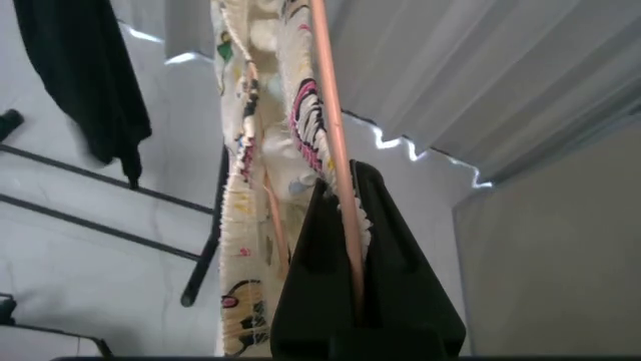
In terms of distance from the camera, does the spot at pixel (502, 31) exceed the spot at pixel (616, 240)? Return a boolean.
true
Looking at this photo, what's the depth of the spot at pixel (73, 279)?
87.9 cm
Can you tell me which is farther away, the spot at pixel (608, 338) or the spot at pixel (483, 114)?
the spot at pixel (483, 114)
